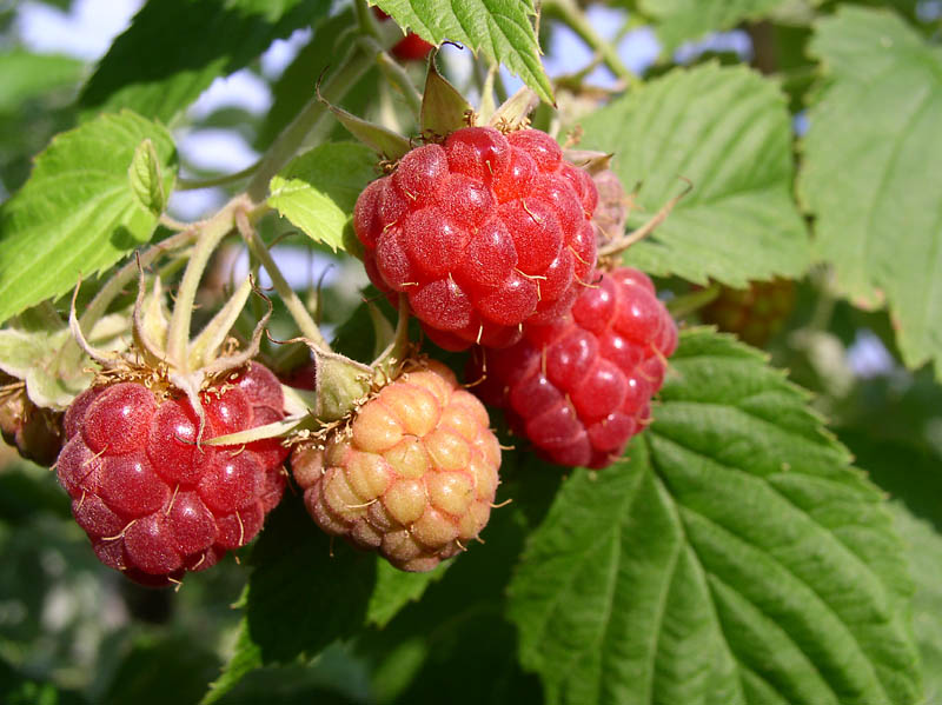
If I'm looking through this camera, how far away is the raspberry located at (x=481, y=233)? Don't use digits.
Four inches.
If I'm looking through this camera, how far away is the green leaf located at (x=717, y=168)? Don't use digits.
Six inches.
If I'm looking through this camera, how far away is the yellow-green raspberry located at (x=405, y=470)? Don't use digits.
Four inches.
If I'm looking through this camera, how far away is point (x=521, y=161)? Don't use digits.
Four inches.
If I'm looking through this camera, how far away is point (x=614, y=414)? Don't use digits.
Five inches.
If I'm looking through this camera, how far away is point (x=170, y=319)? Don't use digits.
Four inches.
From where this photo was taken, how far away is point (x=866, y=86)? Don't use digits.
Six inches.
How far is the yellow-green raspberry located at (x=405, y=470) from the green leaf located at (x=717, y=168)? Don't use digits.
Three inches.
